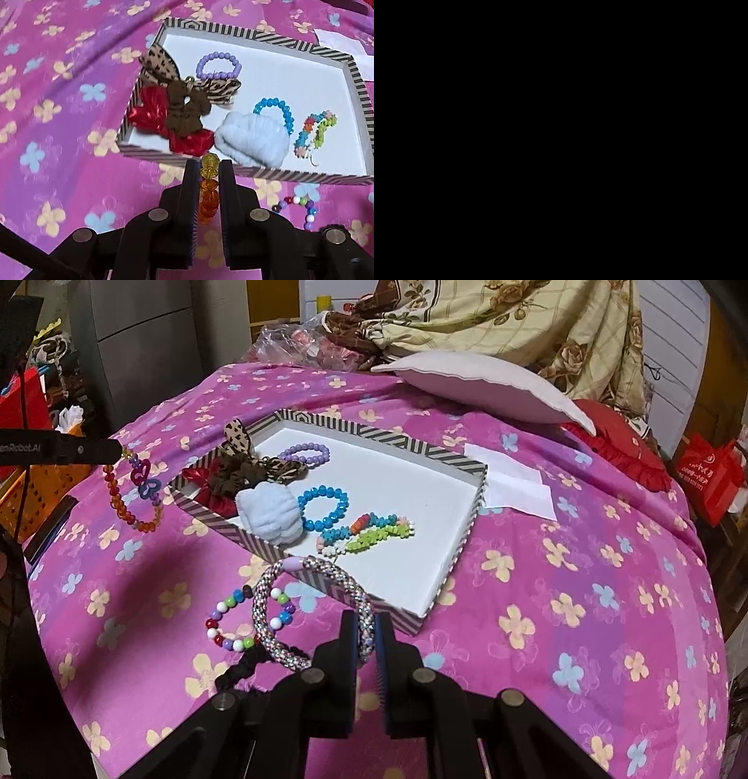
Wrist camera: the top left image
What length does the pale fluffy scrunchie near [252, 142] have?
around 85 mm
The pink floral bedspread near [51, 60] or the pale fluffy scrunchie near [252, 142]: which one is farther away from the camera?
the pink floral bedspread
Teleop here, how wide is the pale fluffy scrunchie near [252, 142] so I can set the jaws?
around 60 mm
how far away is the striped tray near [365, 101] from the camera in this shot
around 328 mm
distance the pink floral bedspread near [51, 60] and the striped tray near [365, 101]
around 494 mm
